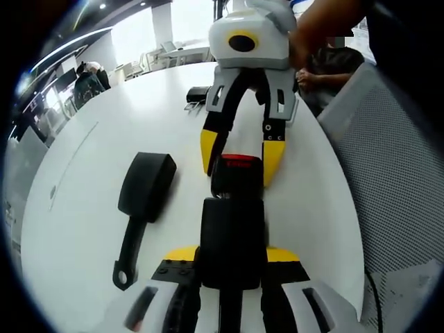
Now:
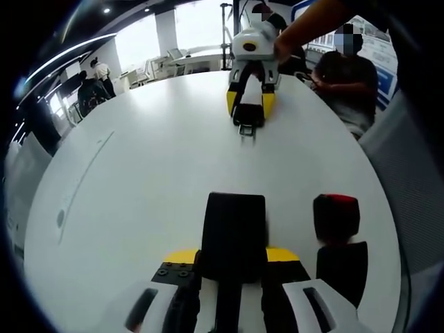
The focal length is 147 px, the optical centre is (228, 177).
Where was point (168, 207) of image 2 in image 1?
[121, 163]
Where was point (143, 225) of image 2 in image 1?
[104, 177]
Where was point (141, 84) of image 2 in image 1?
[136, 76]
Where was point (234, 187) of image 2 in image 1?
[167, 146]
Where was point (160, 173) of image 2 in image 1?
[123, 142]
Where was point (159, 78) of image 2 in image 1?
[154, 69]
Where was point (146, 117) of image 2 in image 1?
[125, 104]
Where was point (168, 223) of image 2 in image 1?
[119, 172]
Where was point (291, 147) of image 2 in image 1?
hidden
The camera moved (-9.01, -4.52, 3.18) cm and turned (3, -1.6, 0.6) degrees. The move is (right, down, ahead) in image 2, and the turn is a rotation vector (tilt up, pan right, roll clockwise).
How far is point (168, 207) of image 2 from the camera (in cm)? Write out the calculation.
In image 1: (121, 163)
Lens distortion: too large to triangulate
Depth ~ 15.5 cm
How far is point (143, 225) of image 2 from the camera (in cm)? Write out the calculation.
In image 1: (104, 177)
Lens distortion: too large to triangulate
Depth ~ 14.1 cm
